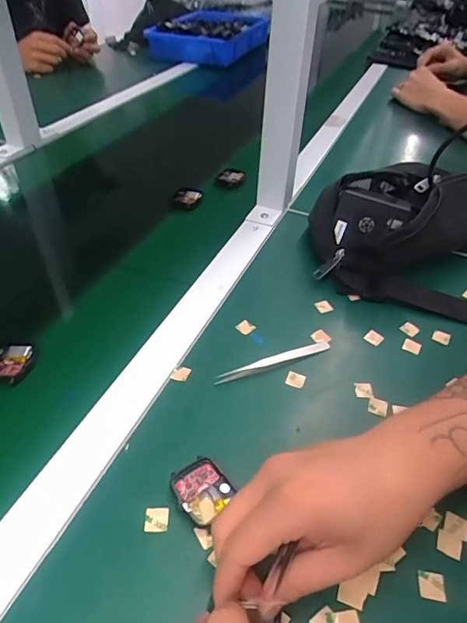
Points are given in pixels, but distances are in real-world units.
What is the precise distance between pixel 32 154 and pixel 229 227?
373 millimetres

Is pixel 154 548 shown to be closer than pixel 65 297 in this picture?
Yes

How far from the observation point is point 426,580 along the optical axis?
28.0 cm

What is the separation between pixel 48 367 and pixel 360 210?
2.790 ft

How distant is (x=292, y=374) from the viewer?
39.6cm

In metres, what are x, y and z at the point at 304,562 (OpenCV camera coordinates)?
(0.039, 0.139, 0.244)

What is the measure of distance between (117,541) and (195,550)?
51 millimetres

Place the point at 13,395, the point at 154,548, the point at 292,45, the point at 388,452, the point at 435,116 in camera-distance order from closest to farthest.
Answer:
1. the point at 388,452
2. the point at 154,548
3. the point at 292,45
4. the point at 435,116
5. the point at 13,395

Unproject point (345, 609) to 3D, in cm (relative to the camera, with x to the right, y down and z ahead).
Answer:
(6.7, 18.0, 26.6)

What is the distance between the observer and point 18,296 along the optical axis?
0.966 metres

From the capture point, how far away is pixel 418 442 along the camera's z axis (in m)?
0.266

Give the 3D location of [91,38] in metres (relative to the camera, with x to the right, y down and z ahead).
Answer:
(-0.379, -0.729, 1.177)

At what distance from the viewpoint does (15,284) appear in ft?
3.122

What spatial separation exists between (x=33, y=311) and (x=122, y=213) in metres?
0.694

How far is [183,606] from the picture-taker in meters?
0.268

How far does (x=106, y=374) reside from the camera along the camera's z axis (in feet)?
3.528

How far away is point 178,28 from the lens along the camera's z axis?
50.63 inches

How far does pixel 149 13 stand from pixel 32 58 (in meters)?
0.536

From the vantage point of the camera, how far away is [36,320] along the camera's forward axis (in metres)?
1.000

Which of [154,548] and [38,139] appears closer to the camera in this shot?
[154,548]

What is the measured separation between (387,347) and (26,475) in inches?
38.99

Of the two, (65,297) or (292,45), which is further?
(65,297)

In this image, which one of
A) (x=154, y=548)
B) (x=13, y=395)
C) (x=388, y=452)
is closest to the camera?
(x=388, y=452)
